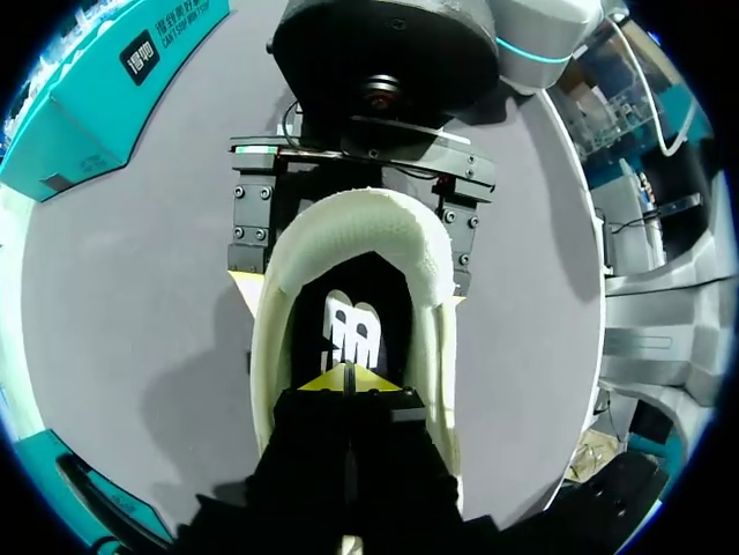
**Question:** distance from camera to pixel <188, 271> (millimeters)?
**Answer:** Depth: 149 mm.

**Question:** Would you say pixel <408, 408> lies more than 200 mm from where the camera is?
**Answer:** No

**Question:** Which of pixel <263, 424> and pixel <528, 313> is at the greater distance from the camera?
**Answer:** Pixel <528, 313>.

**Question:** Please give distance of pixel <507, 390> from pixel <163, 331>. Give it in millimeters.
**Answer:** My estimate is 302 mm.

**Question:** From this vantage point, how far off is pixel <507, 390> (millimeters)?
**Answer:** Looks like 183 mm.

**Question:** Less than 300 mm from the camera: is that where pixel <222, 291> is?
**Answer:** Yes

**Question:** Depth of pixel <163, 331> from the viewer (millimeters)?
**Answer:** Its depth is about 140 mm.

